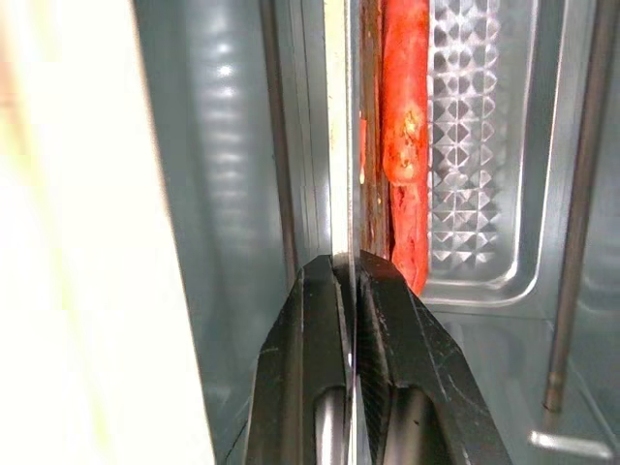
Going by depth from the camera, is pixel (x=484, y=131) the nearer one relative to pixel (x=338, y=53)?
No.

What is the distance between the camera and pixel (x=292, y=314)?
6.9 centimetres.

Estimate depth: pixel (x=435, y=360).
6.1 centimetres.

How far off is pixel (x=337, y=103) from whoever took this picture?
7.7 centimetres.

